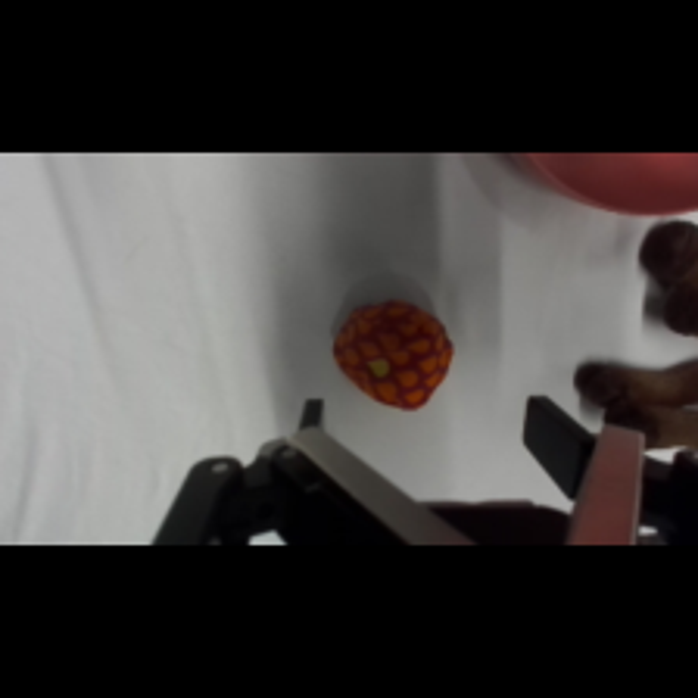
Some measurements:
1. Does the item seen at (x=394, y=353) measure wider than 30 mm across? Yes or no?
Yes.
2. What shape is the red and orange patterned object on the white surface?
It is a rounded lump that narrows slightly towards one end.
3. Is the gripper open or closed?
It is open.
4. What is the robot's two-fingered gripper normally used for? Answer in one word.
Grasping
